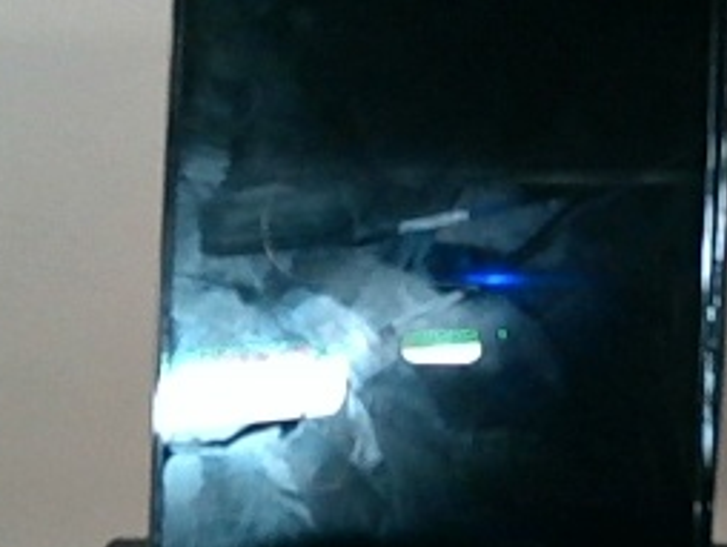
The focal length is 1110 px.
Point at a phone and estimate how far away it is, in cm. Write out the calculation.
Location: (439, 359)
Edges: (160, 326), (718, 342)
Apparent span = √((718 - 160)² + (342 - 326)²) = 558 px
Actual span ≈ 7.2 cm
Depth = focal length · actual span / apparent span = 1110 · 7.2 / 558 = 14.3 cm
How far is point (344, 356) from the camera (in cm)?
14.2
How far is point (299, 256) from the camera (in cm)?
14.2
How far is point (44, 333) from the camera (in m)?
0.330
